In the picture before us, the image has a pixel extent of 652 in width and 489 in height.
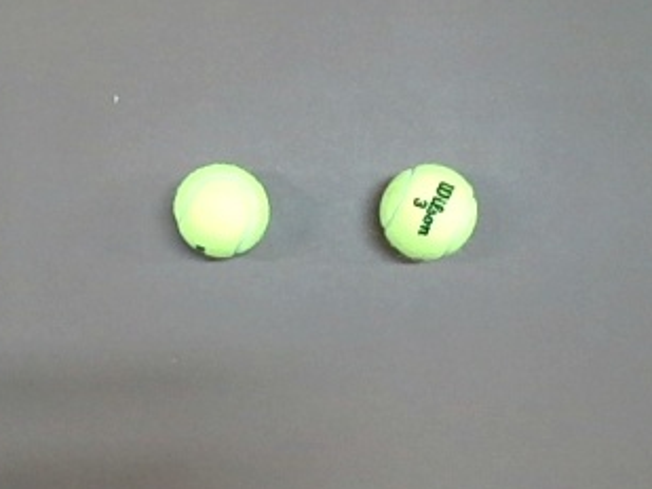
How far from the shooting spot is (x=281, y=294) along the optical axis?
623 mm

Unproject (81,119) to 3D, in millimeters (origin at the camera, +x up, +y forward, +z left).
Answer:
(94, 609, 184)

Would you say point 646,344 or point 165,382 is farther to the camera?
point 646,344

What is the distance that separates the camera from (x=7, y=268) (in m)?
0.60

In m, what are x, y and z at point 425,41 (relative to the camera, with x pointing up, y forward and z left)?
(0.152, 0.642, -0.073)

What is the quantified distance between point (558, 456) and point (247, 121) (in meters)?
0.35

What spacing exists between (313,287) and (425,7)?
22.8 centimetres

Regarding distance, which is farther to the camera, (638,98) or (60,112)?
(638,98)

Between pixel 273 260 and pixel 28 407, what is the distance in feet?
0.72

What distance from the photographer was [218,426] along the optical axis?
613 mm

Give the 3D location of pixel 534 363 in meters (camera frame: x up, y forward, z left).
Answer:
(-0.093, 0.645, -0.161)

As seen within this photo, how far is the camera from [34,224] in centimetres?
60.2

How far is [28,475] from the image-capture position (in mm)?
593

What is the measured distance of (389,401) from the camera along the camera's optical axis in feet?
2.07

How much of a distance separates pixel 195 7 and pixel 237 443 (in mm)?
332

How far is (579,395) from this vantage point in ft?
2.13

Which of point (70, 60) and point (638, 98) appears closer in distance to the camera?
point (70, 60)

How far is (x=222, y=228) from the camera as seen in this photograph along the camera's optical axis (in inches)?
21.98

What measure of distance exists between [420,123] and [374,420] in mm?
230

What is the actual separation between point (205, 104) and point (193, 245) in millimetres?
116

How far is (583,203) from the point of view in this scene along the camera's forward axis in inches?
25.71
